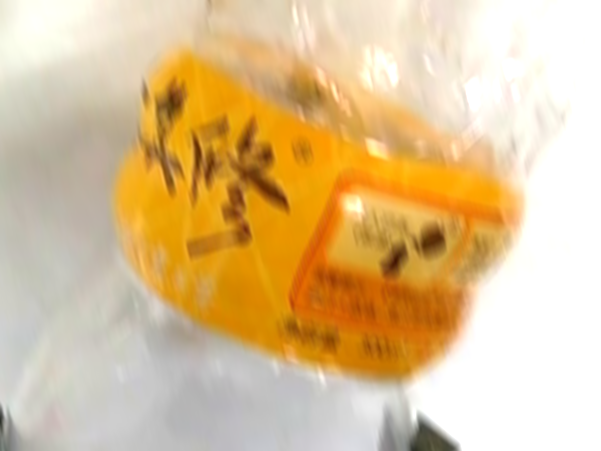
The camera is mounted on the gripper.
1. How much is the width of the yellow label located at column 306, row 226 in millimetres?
28
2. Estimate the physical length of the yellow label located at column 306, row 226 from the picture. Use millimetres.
50
